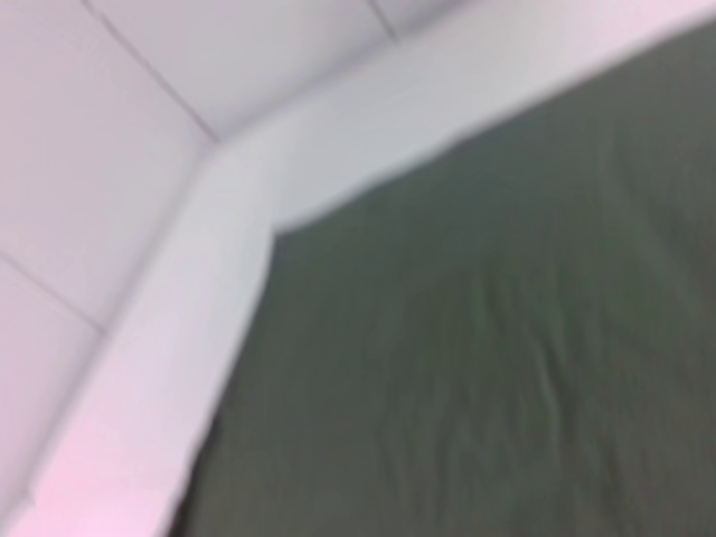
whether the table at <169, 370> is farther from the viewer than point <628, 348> Yep
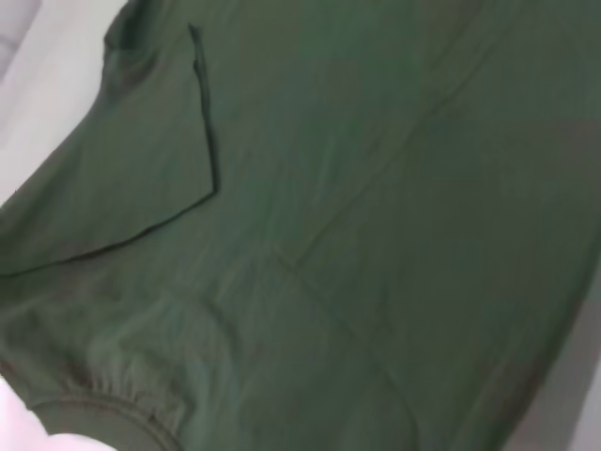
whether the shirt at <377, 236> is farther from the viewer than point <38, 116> Nope
